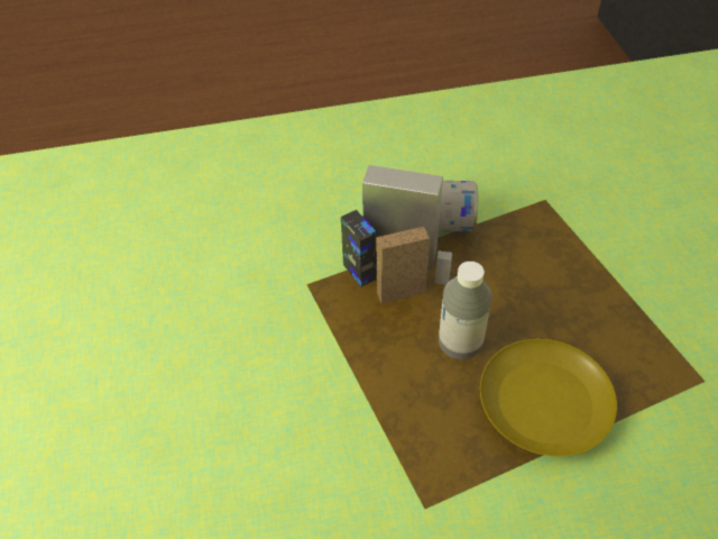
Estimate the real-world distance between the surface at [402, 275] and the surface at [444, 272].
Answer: 6.9cm
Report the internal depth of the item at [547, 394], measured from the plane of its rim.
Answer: 1.7cm
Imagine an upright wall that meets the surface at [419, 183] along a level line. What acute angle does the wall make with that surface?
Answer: 90 deg
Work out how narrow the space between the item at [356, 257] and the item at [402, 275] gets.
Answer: 1.9cm
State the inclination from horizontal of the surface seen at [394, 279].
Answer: 90 deg
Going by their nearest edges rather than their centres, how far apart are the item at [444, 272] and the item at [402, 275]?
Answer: 1.8cm
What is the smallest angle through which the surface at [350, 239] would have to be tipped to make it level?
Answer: 90 deg
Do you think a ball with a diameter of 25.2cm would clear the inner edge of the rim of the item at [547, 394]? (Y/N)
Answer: N
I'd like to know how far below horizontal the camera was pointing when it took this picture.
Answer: 50 deg
